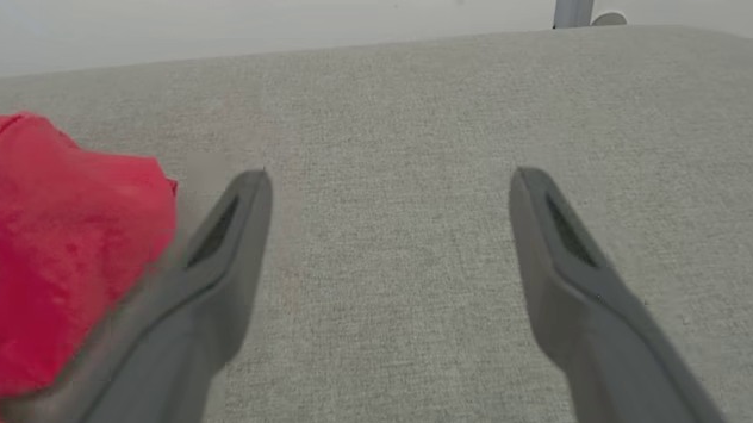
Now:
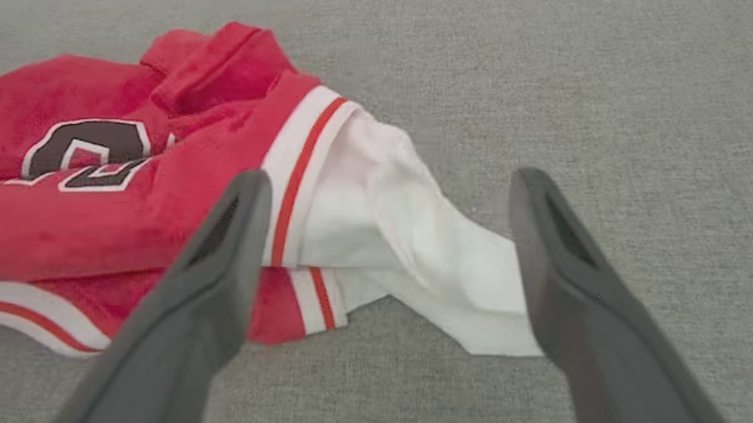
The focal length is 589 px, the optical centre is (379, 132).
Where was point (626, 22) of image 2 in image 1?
[484, 96]
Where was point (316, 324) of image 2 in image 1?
hidden
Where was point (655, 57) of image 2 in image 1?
[509, 125]
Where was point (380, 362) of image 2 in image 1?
out of view
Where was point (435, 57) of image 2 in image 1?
[311, 132]
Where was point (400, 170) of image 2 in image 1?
hidden
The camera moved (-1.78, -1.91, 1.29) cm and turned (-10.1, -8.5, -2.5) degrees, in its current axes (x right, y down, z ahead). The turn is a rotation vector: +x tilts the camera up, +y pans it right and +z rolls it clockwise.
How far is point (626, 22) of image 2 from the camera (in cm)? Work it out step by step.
Match in image 1: (484, 96)
Lens distortion: small
With the camera's turn undone = (484, 96) rotated by (10.1, 8.5, 2.5) degrees = (586, -7)
Shift in x = 586 - 626 = -40 px
Pixels from centre = 586 - 379 = 207 px
Depth = (focal length * move right - pixels from centre * move ahead) / shift = (589 * (-1.78) - 207 * 1.29) / (-40) = (-1048.42 - 267.03) / (-40) = -1315.45 / (-40) = 32.9 cm
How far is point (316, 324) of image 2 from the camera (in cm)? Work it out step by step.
Match in image 1: hidden, so can't triangulate
Depth ~ 21.2 cm
